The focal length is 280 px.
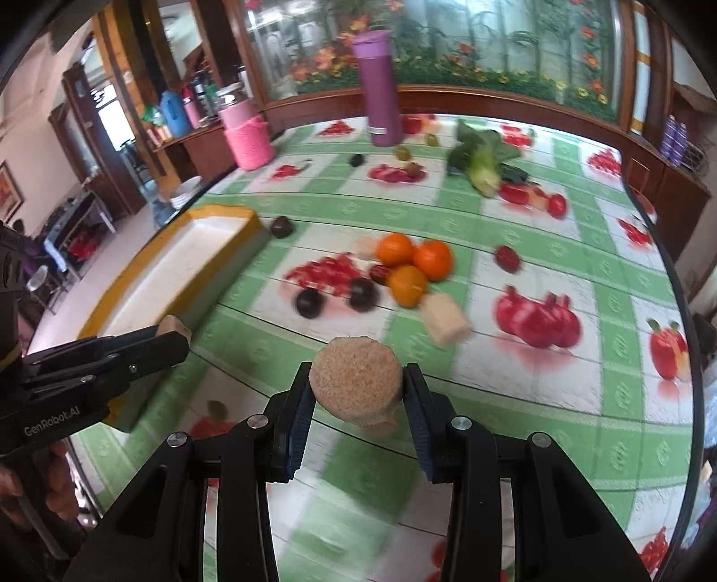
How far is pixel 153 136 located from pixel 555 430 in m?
2.35

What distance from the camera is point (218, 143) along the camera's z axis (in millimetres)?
1235

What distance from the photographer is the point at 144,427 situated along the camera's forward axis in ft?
0.61

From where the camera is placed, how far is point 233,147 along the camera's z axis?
444 millimetres

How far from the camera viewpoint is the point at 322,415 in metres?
0.18

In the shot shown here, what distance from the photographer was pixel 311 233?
31.0cm

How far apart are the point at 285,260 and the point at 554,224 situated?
1.049 ft

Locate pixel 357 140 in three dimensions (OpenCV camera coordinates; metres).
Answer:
(0.002, -0.316, 0.484)

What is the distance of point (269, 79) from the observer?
3.505 feet

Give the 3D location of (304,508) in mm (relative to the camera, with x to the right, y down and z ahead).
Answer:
(-35, 139, 141)

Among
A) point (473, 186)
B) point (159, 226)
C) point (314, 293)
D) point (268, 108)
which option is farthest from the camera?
point (159, 226)

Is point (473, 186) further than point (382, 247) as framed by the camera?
Yes

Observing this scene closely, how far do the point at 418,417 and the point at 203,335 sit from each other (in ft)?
0.78

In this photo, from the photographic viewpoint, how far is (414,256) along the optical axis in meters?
0.23

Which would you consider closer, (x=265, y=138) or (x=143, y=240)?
(x=265, y=138)

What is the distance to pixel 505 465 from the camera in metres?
0.06

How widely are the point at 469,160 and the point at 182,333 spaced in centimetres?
37.0
